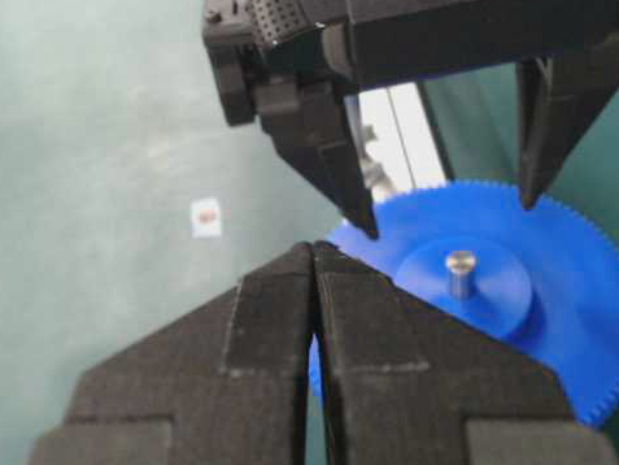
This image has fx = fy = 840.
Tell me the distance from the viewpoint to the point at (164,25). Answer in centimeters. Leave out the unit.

58.1

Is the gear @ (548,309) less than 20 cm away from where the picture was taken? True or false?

False.

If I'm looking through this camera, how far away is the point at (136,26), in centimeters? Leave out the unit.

58.5

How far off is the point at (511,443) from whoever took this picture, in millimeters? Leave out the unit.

80

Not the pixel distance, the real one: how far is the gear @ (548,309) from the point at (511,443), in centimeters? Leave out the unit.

26.5

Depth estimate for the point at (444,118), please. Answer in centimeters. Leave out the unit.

48.2

